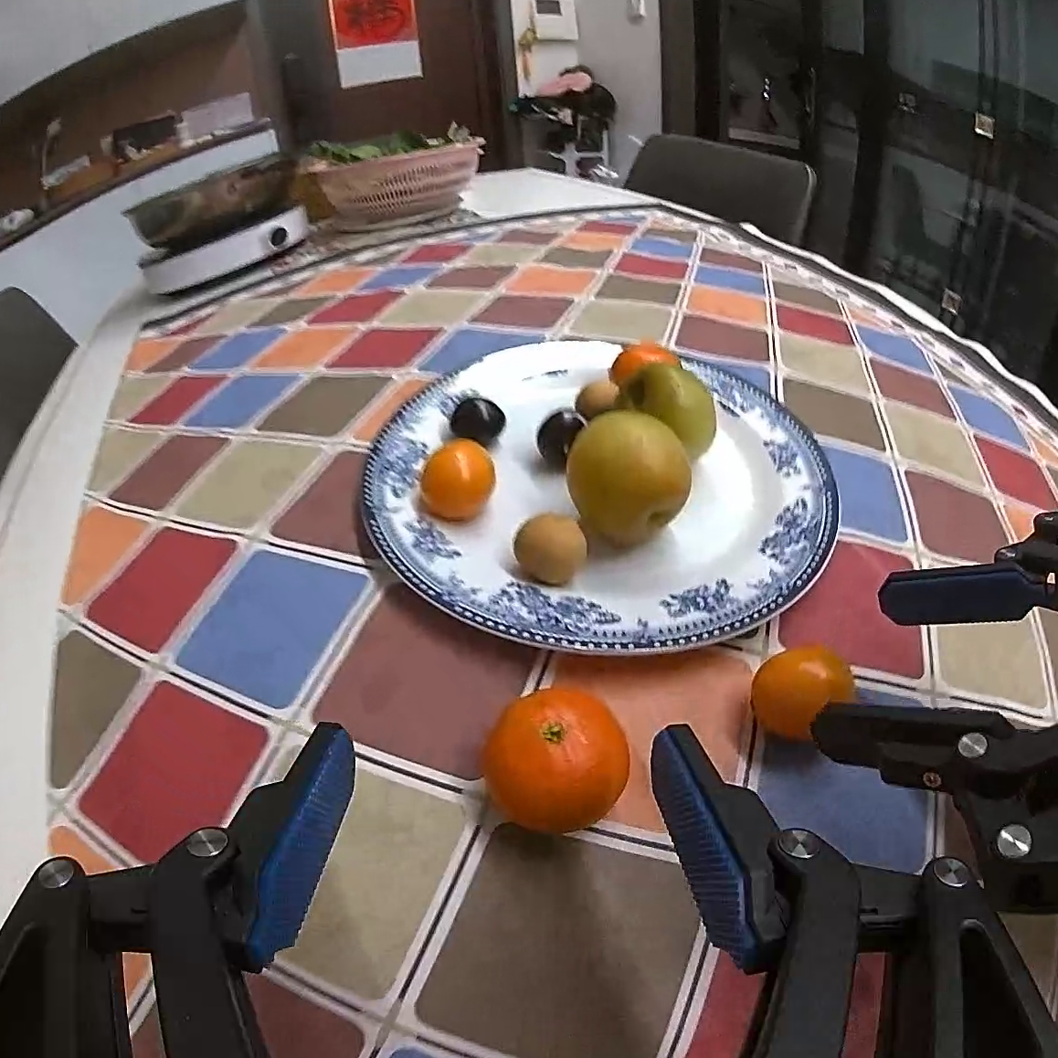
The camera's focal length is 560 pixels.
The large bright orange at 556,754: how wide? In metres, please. 0.04 metres
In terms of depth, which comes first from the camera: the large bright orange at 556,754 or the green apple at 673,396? The large bright orange
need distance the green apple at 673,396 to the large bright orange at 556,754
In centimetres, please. 16 centimetres
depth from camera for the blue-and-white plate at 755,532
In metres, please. 0.22 metres
